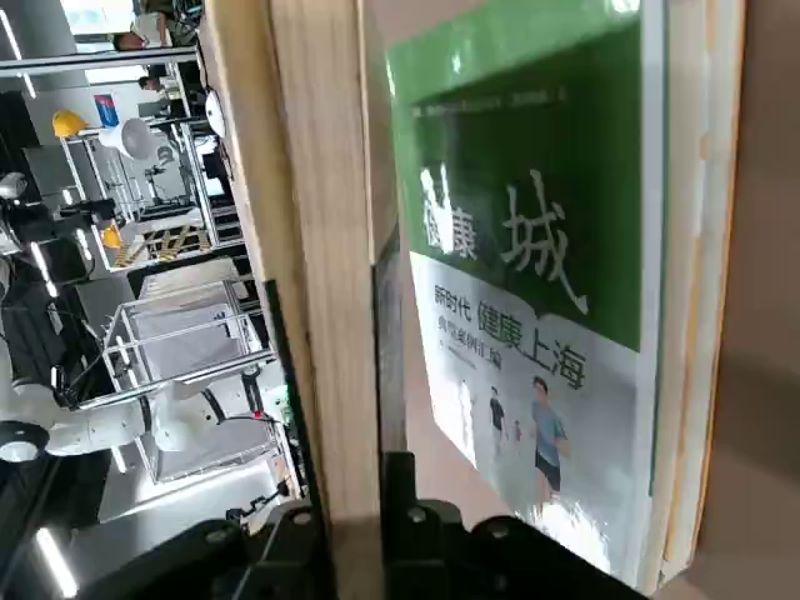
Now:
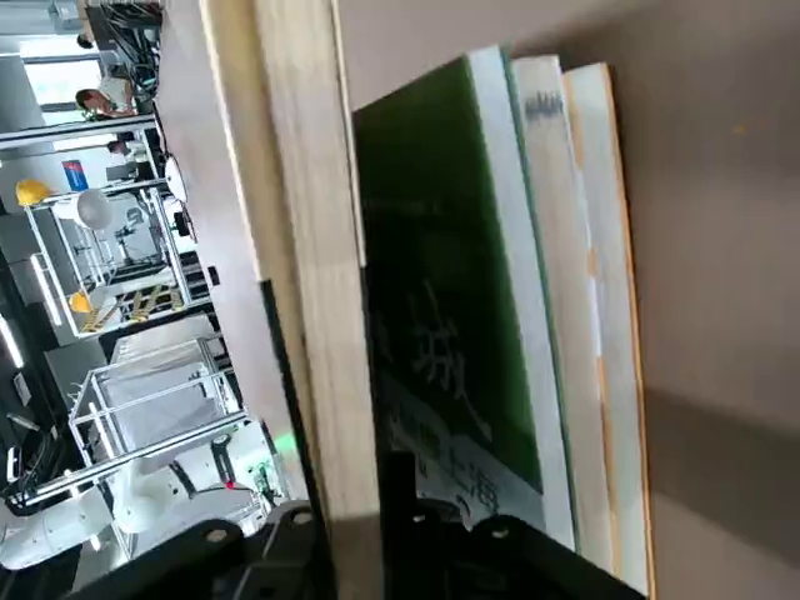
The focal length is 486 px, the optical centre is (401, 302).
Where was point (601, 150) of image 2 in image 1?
[728, 42]
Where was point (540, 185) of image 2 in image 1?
[674, 66]
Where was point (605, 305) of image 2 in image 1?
[708, 192]
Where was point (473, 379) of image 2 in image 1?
[574, 258]
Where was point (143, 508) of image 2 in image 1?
[177, 431]
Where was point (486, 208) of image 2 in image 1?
[624, 83]
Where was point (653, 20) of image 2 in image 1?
out of view
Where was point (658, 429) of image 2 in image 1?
[738, 314]
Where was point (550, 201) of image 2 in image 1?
[680, 83]
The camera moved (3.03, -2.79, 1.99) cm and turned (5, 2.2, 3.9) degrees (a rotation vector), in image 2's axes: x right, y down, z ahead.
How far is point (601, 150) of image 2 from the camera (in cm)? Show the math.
In image 1: (728, 42)
Lens distortion: small
With the camera's turn undone = (728, 42) rotated by (-5, -2.2, -3.9) degrees = (673, 80)
Disparity in x = 673 - 601 = 72 px
Pixels from centre = 673 - 401 = 272 px
Depth = (focal length * move right - pixels from centre * move ahead) / disparity = (486 * 3.03 - 272 * 1.99) / 72 = (1472.58 - 541.28) / 72 = 931.3 / 72 = 12.9 cm
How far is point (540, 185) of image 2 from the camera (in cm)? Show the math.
In image 1: (674, 66)
Lens distortion: small
With the camera's turn undone = (674, 66) rotated by (-5, -2.2, -3.9) degrees = (626, 104)
Disparity in x = 626 - 540 = 86 px
Pixels from centre = 626 - 401 = 225 px
Depth = (focal length * move right - pixels from centre * move ahead) / disparity = (486 * 3.03 - 225 * 1.99) / 86 = (1472.58 - 447.75) / 86 = 1024.83 / 86 = 11.9 cm
